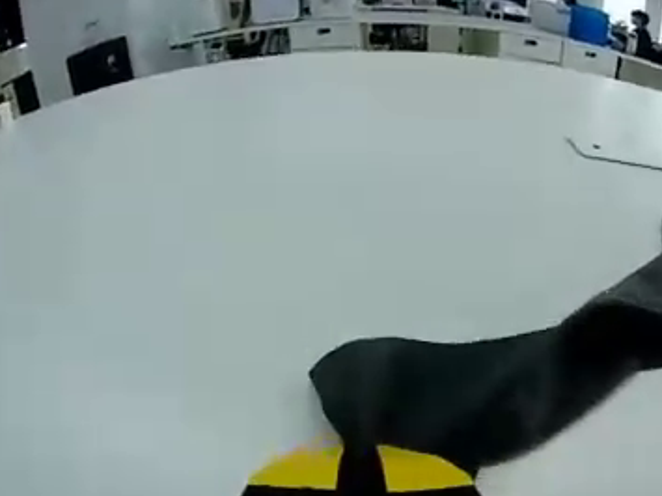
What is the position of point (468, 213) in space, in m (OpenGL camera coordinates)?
(0.102, 0.027, -0.279)

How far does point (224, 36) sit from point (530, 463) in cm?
245.1

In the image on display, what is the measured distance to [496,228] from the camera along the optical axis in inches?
10.35

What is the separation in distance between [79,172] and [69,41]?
229.8 cm

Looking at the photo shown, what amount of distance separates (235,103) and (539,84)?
557 millimetres

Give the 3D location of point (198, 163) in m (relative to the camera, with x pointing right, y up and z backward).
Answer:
(-0.144, 0.093, -0.405)

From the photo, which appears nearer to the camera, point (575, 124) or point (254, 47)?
point (575, 124)

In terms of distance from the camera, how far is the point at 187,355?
0.19m

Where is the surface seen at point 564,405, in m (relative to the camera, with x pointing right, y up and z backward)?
(0.097, -0.064, -0.134)

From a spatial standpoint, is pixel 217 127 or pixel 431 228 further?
pixel 217 127

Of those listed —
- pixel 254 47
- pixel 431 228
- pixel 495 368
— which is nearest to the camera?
pixel 495 368

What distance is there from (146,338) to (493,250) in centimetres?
21.9

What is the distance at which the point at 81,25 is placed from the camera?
180.6 cm

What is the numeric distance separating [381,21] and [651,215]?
6.807ft

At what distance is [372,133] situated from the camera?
42.8cm

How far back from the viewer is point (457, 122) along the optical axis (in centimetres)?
45.5

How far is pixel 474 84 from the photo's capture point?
621mm

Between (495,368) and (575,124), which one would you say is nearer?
(495,368)

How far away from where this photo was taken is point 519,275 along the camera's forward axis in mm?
220

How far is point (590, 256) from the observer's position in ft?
0.75

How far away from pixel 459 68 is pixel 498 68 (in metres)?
0.11

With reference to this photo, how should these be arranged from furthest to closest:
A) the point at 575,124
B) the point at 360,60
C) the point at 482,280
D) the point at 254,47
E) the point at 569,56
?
the point at 254,47 > the point at 569,56 > the point at 360,60 > the point at 575,124 > the point at 482,280

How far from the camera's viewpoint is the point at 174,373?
18.1cm
